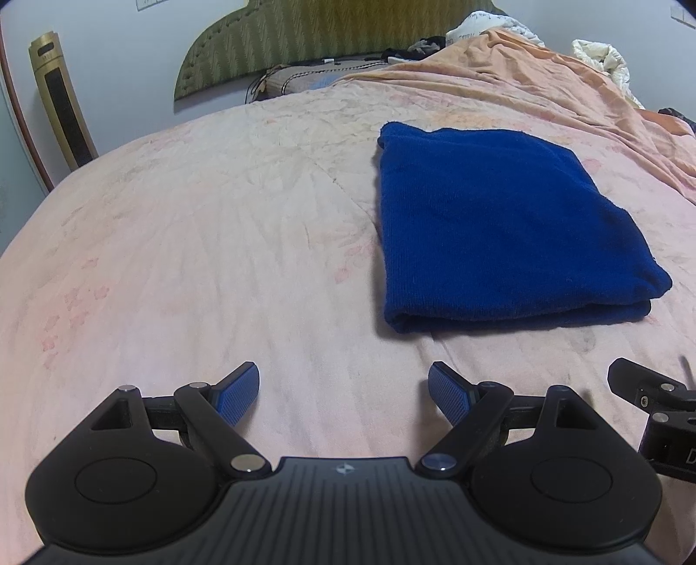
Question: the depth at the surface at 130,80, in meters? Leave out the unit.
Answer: 0.932

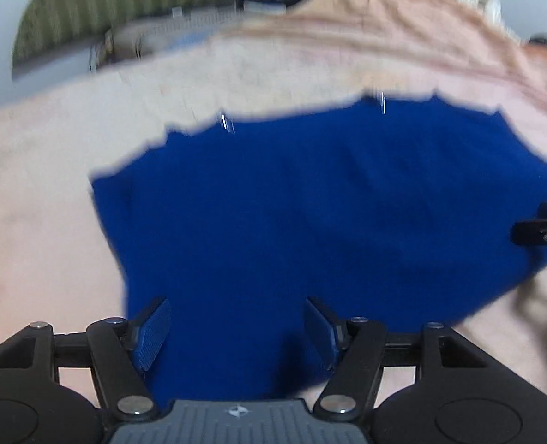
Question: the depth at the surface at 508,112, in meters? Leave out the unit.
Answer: 0.388

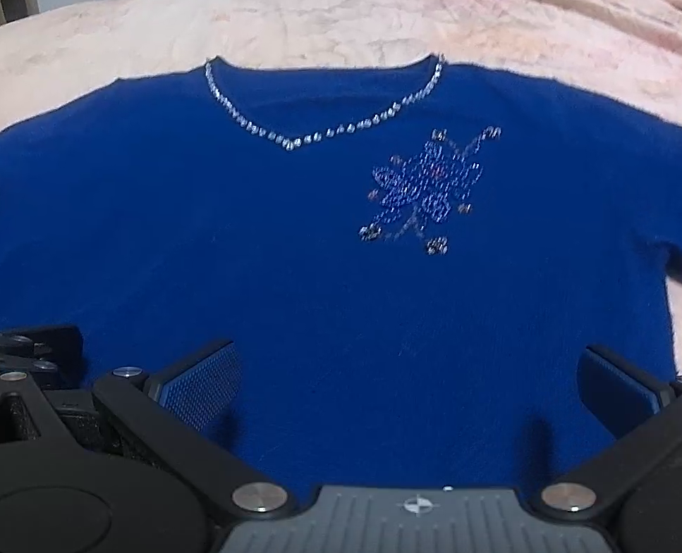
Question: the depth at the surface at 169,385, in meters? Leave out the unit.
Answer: 0.098

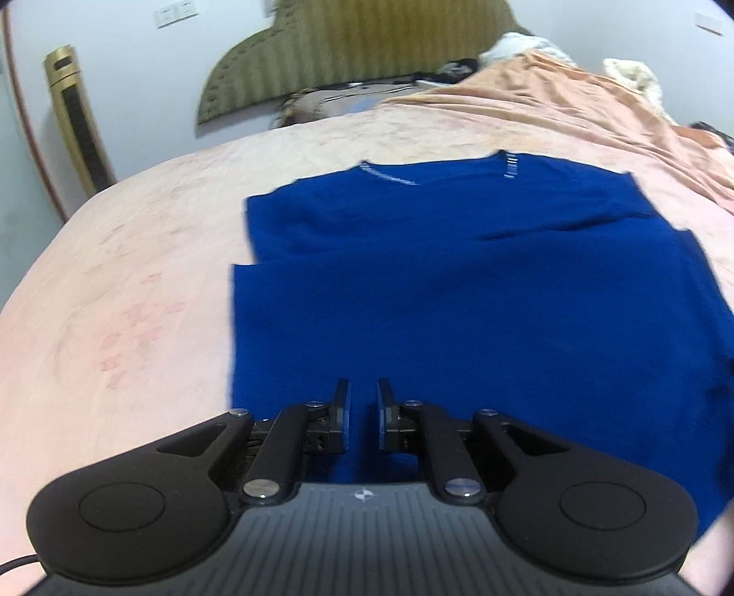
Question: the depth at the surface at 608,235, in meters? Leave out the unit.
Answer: 0.239

